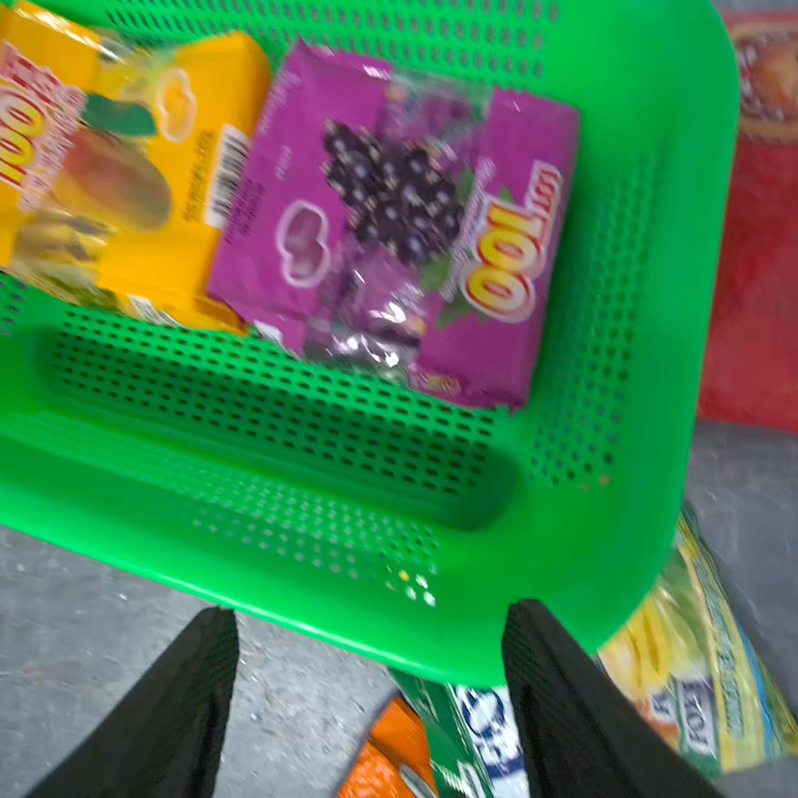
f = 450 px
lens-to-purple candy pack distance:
20.6 centimeters
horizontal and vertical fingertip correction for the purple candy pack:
right 0.6 centimeters / up 4.8 centimeters
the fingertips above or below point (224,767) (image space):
above
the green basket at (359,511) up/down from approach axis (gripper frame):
down 6.9 centimeters
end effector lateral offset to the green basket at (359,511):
left 0.7 centimeters
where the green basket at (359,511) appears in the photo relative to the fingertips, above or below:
above
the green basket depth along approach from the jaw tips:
11.9 centimeters
